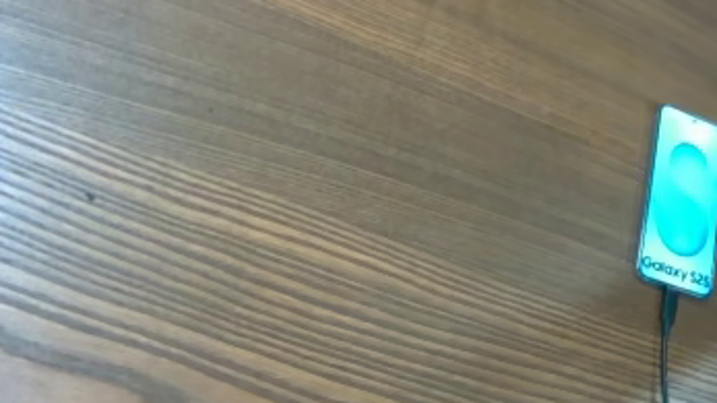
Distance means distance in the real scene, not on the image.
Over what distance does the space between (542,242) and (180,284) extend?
0.780ft

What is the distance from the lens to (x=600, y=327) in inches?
18.03

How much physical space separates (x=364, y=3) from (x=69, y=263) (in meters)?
0.245

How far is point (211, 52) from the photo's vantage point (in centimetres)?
42.9

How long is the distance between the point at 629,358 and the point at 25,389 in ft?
1.230

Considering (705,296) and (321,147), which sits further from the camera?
(705,296)

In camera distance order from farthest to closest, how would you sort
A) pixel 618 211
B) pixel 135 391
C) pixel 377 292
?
1. pixel 618 211
2. pixel 377 292
3. pixel 135 391

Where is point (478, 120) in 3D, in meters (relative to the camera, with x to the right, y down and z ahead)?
(0.085, -0.057, 0.467)

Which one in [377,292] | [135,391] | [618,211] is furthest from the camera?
[618,211]

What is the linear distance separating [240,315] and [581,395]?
0.771 ft

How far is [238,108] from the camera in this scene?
425mm

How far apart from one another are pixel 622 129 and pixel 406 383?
0.257 metres

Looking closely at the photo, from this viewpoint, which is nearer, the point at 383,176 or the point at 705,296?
the point at 383,176

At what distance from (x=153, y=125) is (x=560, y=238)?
10.88 inches

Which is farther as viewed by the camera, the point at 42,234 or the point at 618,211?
the point at 618,211

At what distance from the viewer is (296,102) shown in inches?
17.17

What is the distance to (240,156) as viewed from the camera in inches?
16.51

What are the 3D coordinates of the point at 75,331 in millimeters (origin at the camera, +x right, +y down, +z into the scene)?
(-148, 69, 378)

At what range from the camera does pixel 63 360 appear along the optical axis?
37.4 centimetres

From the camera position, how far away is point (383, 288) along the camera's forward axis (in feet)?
1.393

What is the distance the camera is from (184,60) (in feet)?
1.388

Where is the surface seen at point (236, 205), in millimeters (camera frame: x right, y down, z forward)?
(-70, 3, 412)

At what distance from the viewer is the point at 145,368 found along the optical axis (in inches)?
15.06
